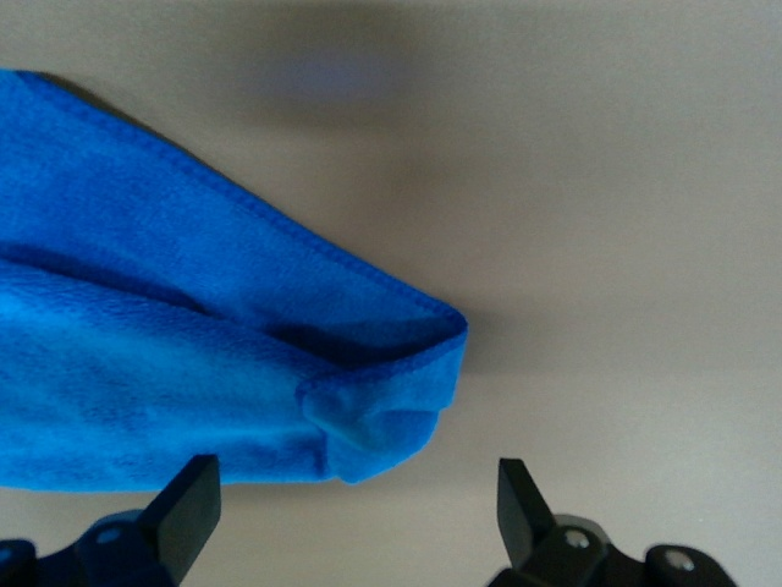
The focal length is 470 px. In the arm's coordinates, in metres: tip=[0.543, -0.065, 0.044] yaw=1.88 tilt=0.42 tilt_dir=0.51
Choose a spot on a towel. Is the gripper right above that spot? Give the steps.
Towel: pixel (365, 404)
Spot straight below the gripper: (362, 452)
Offset right in the image: about 0.003 m
Offset up in the image: about 0.021 m
Image right, in the arm's axes = (cos(yaw), sin(yaw)) = (cos(1.88), sin(1.88)) = (-0.304, 0.953)
Image up, in the arm's axes = (-sin(yaw), cos(yaw)) = (-0.953, -0.304)
Move = offset right * image right + offset up * image up = 0.003 * (-0.304, 0.953) + 0.021 * (-0.953, -0.304) = (-0.021, -0.004) m
New position = tip + move = (0.543, -0.065) + (-0.021, -0.004) = (0.522, -0.069) m
Distance to move = sqrt((-0.021)^2 + (-0.004)^2) = 0.021 m
Lined up (within 0.02 m)? 0.021 >= 0.02, so no
